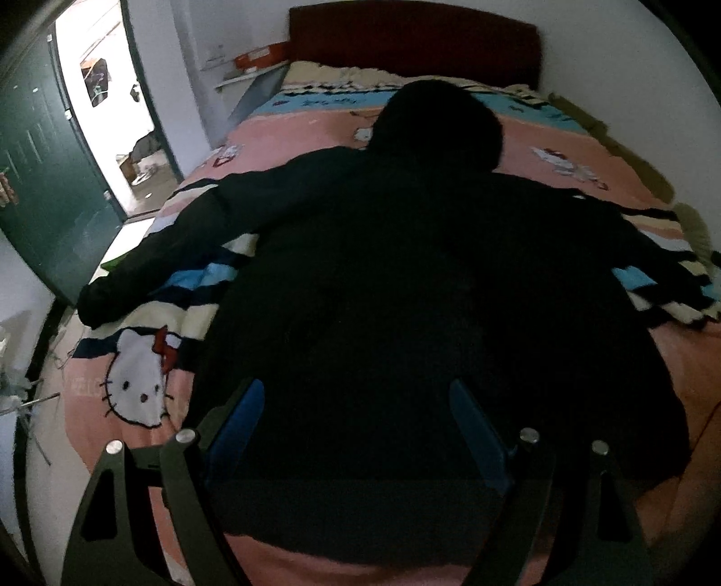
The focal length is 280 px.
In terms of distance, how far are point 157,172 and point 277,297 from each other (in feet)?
8.97

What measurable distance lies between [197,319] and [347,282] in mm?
183

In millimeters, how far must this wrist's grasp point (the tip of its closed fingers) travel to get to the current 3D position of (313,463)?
76

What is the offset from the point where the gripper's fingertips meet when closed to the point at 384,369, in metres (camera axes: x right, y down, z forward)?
(0.021, 0.014, 0.071)

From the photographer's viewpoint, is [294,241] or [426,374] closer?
[426,374]

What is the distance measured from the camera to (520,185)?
1.344 ft

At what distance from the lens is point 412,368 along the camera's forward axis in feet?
0.67

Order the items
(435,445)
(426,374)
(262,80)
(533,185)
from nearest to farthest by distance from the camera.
(435,445) < (426,374) < (533,185) < (262,80)

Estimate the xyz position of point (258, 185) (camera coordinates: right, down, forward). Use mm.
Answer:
(-145, -175, 363)

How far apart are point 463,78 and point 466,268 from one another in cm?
147.3

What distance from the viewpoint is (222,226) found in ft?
1.13

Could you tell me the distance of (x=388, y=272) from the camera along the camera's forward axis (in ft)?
0.91

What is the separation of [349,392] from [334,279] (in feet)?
0.40

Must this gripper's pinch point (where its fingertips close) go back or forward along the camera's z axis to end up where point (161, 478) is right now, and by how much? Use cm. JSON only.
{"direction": "back", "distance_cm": 7.5}

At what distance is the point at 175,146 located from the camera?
3.332 feet

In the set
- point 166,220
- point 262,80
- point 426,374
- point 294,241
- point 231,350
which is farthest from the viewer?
point 262,80

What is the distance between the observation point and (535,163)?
1.829ft

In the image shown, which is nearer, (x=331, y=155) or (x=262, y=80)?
(x=331, y=155)

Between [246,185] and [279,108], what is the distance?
0.86 meters

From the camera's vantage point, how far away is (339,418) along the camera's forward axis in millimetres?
176

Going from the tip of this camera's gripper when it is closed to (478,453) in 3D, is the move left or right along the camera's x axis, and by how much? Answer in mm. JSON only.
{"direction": "right", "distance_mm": 42}

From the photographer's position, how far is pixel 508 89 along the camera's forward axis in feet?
3.30

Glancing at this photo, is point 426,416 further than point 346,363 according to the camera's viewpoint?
No

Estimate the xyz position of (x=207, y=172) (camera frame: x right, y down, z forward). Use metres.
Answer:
(-0.371, -0.328, 0.560)

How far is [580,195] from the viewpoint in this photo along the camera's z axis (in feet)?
1.51

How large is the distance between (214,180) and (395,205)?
1.411ft

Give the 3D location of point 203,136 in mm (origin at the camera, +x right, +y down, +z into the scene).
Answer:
(-744, -814, 1005)
